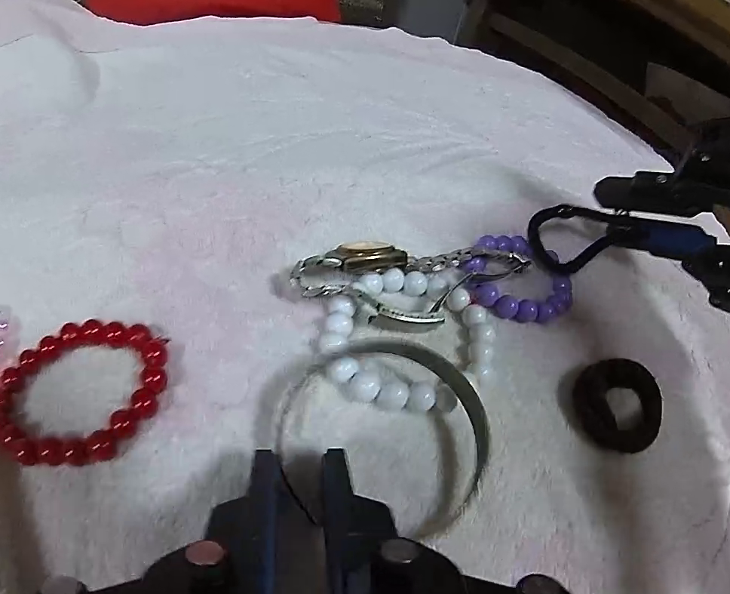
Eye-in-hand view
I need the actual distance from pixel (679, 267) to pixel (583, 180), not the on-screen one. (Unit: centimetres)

Approx. 10.1 centimetres

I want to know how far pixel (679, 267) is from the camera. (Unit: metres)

Approx. 0.297 metres

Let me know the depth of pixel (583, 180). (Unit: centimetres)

Approx. 32.9 centimetres

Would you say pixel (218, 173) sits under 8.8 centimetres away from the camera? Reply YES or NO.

NO

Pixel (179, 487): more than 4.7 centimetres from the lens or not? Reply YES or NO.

YES

